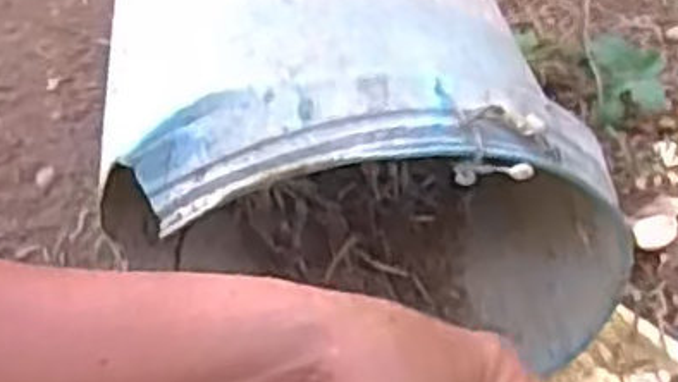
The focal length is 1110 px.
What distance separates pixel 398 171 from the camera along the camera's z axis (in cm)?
82.3

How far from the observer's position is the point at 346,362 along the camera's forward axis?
1.220 feet

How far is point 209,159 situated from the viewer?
1.895 ft

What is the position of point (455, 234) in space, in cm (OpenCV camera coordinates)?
(8.5, 3.2, 82.0)

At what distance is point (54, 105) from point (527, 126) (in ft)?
1.808

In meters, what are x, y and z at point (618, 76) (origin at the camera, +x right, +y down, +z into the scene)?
(0.209, -0.086, 0.830)

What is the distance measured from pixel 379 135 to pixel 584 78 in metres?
0.382

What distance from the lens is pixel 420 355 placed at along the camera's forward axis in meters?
0.380

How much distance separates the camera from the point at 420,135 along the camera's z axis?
559mm

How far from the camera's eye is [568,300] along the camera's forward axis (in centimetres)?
72.1

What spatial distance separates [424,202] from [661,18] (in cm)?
27.3

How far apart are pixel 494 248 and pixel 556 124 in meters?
0.197

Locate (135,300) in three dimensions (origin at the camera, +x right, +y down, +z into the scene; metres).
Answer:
(-0.066, 0.036, 0.364)

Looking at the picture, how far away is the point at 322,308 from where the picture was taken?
37.5cm

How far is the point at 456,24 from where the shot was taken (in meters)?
0.647

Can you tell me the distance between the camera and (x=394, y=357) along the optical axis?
1.235ft
